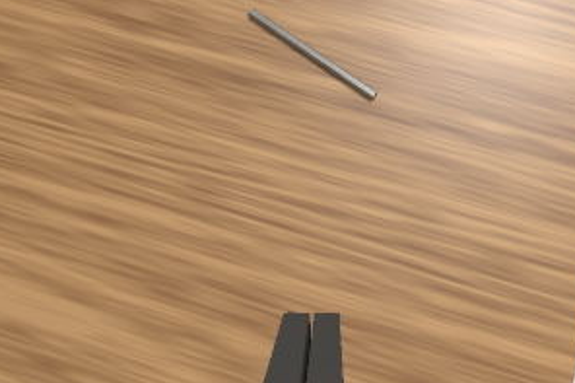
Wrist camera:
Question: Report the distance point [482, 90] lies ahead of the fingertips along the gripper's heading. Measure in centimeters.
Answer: approximately 9.0 cm

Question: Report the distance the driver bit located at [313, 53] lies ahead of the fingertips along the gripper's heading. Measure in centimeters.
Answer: approximately 9.6 cm

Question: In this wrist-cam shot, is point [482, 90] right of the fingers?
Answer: yes

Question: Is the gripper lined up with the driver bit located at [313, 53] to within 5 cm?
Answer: yes

